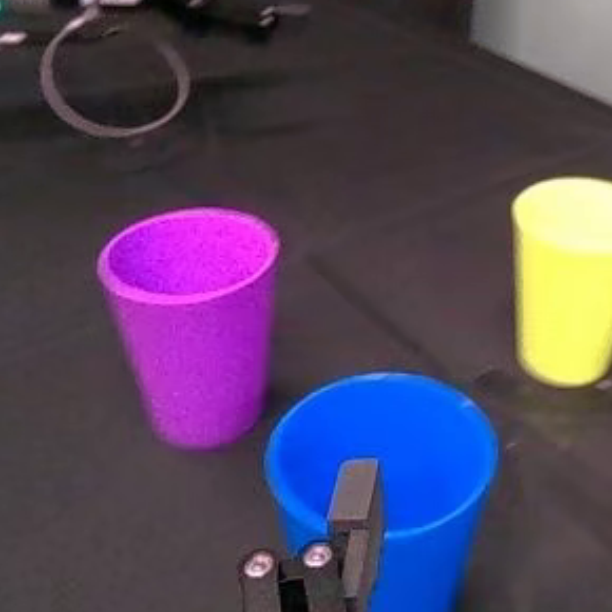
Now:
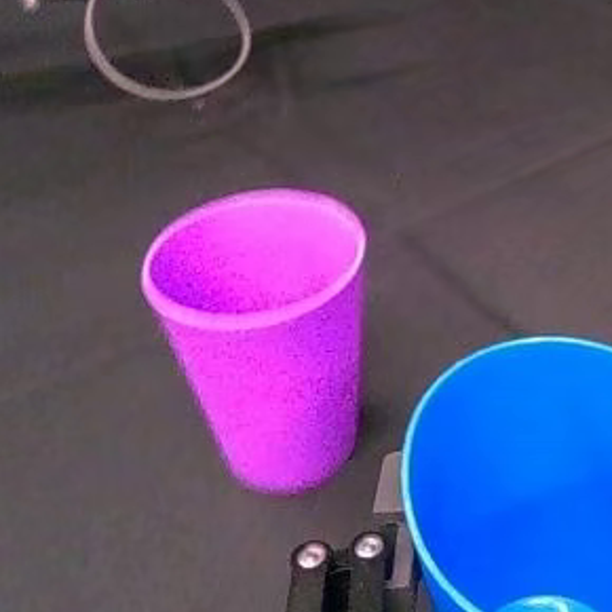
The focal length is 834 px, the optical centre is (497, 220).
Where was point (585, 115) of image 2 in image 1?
[474, 166]
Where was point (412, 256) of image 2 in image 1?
[317, 274]
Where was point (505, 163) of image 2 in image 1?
[402, 203]
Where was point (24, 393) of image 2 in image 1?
out of view
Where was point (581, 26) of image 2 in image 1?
[479, 91]
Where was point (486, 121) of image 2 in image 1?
[389, 168]
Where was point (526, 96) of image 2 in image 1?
[425, 148]
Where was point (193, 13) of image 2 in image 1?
[131, 63]
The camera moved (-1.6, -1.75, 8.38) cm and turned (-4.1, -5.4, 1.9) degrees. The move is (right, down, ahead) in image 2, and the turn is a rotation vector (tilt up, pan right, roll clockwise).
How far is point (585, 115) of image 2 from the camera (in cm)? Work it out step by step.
In image 1: (474, 166)
Lens distortion: small
Without the rotation = (474, 166) rotated by (4.1, 5.4, -1.9) degrees = (550, 105)
Disparity in x = 550 - 585 = -35 px
Pixels from centre = 550 - 497 = 53 px
Depth = (focal length * move right - pixels from centre * move ahead) / disparity = (834 * (-1.6) - 53 * 8.38) / (-35) = (-1334.4 - 444.14) / (-35) = -1778.54 / (-35) = 50.8 cm
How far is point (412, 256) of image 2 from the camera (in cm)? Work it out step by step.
In image 1: (317, 274)
Lens distortion: small
Without the rotation = (317, 274) rotated by (4.1, 5.4, -1.9) degrees = (399, 218)
Disparity in y = 218 - 256 = -38 px
Pixels from centre = 218 - 220 = -2 px
Depth = (focal length * move down - pixels from centre * move ahead) / disparity = (834 * (-1.75) - (-2) * 8.38) / (-38) = (-1459.5 - (-16.76)) / (-38) = -1442.74 / (-38) = 38.0 cm
